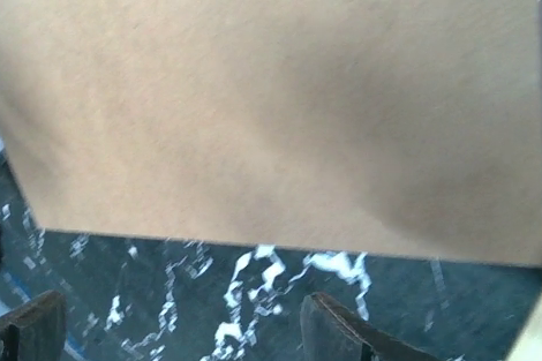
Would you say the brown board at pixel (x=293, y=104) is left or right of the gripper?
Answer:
right
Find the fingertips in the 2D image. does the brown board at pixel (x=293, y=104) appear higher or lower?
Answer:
higher
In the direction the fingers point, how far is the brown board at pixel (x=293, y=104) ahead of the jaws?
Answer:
about 6.5 centimetres
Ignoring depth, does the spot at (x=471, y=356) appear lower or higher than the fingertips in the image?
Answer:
lower
